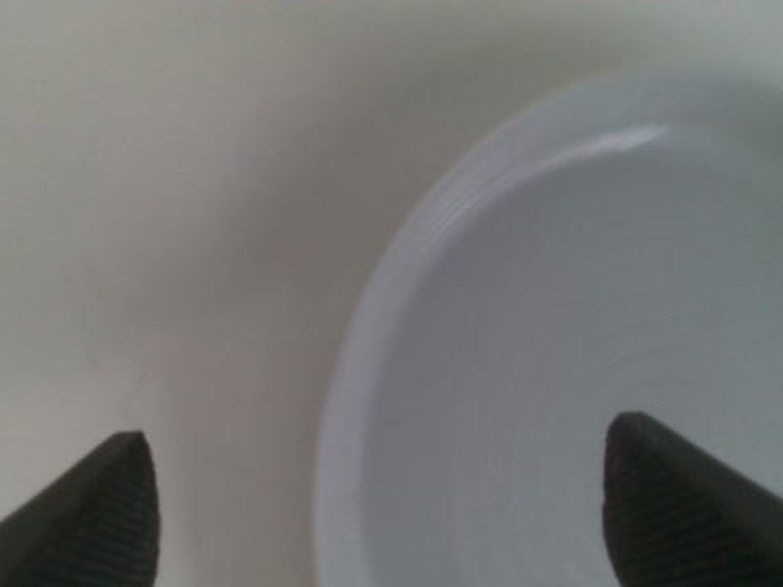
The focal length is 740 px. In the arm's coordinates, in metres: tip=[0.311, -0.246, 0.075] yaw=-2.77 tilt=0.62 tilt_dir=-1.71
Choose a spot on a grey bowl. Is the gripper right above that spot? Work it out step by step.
Grey bowl: pixel (622, 310)
Where the gripper would land: (309, 470)
Gap right in the picture ≈ 0.082 m
Gap up in the picture ≈ 0.036 m
Picture right, in the arm's axes = (cos(yaw), sin(yaw)) = (cos(-2.77), sin(-2.77)) = (-0.932, -0.363)
Picture up, in the arm's axes = (-sin(yaw), cos(yaw)) = (0.363, -0.932)
Move = gap right × picture right + gap up × picture up = 0.082 × (-0.932, -0.363) + 0.036 × (0.363, -0.932) = (-0.063, -0.063) m
New position = tip + move = (0.311, -0.246) + (-0.063, -0.063) = (0.248, -0.309) m
Distance to move = √((-0.063)² + (-0.063)²) = 0.089 m
Lined up (within 0.02 m)? 0.089 ≥ 0.02, so no
